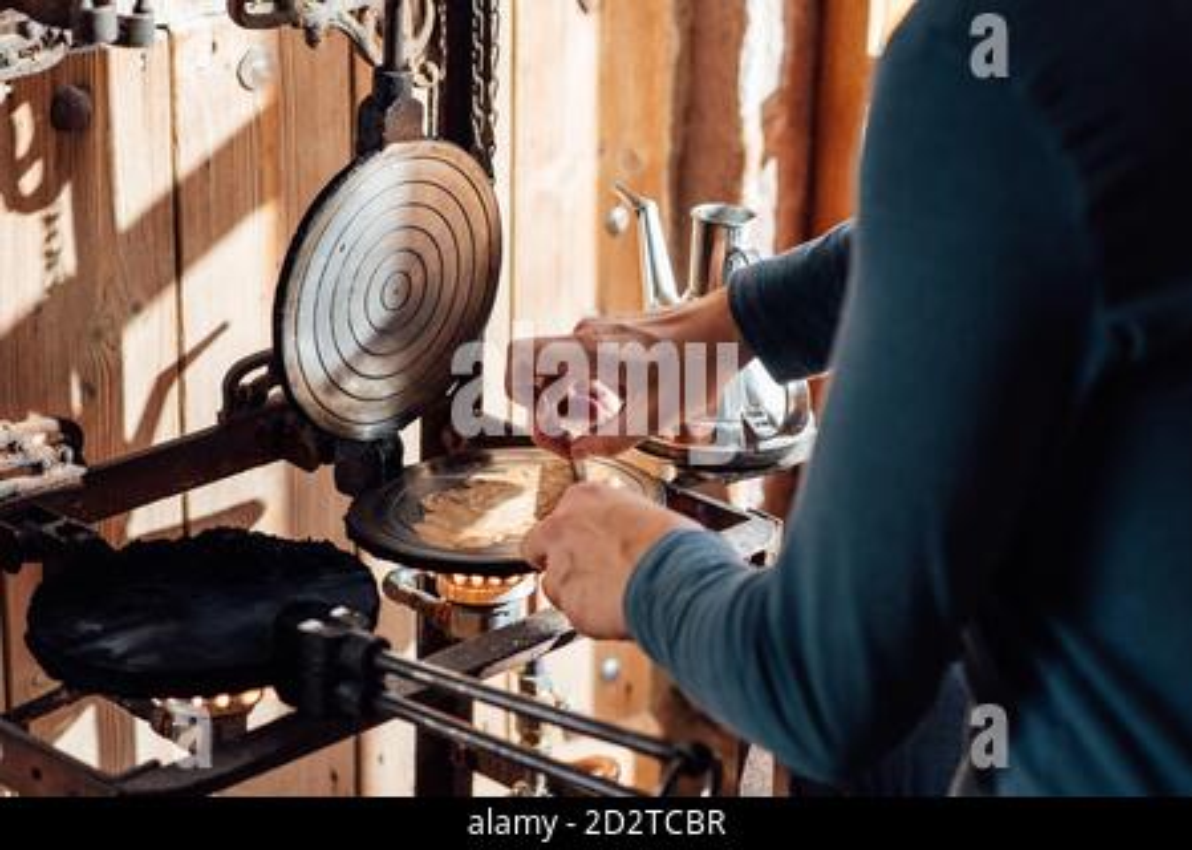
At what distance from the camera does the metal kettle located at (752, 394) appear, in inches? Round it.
82
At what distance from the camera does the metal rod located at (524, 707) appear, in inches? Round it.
61
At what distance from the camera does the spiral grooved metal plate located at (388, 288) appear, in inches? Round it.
77
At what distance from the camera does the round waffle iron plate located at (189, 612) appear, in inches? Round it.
69
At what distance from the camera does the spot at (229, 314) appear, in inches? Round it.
87
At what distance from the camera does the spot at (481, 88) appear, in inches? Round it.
80
